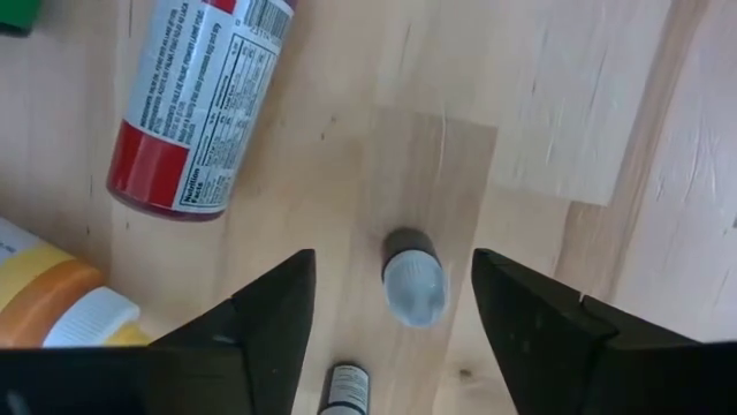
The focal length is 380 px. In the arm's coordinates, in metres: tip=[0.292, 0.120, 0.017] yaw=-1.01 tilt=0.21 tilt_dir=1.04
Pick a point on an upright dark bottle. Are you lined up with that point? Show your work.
Upright dark bottle: at (411, 283)
Spot straight below the gripper: (402, 270)
Error right in the picture ≈ 0.002 m
Error up in the picture ≈ 0.000 m
Picture right, in the arm's axes = (cos(yaw), sin(yaw)) = (cos(-1.01), sin(-1.01)) = (0.532, -0.847)
Picture up, in the arm's axes = (-sin(yaw), cos(yaw)) = (0.847, 0.532)
Move = error right * picture right + error up * picture up = 0.002 * (0.532, -0.847) + 0.000 * (0.847, 0.532) = (0.001, -0.002) m
Goal = tip + move = (0.292, 0.120) + (0.001, -0.002) = (0.293, 0.118) m
Length of the move = sqrt(0.001^2 + (-0.002)^2) = 0.002 m
Lined up (within 0.02 m)? 0.002 < 0.02, so yes
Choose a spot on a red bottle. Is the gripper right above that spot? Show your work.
Red bottle: at (197, 110)
Spot straight below the gripper: (402, 270)
Error right in the picture ≈ -0.055 m
Error up in the picture ≈ 0.045 m
Picture right, in the arm's axes = (cos(yaw), sin(yaw)) = (cos(-1.01), sin(-1.01)) = (0.532, -0.847)
Picture up, in the arm's axes = (-sin(yaw), cos(yaw)) = (0.847, 0.532)
Move = error right * picture right + error up * picture up = -0.055 * (0.532, -0.847) + 0.045 * (0.847, 0.532) = (0.009, 0.071) m
Goal = tip + move = (0.292, 0.120) + (0.009, 0.071) = (0.301, 0.191) m
Length of the move = sqrt(0.009^2 + 0.071^2) = 0.072 m
Lined up (within 0.02 m)? 0.072 >= 0.02, so no
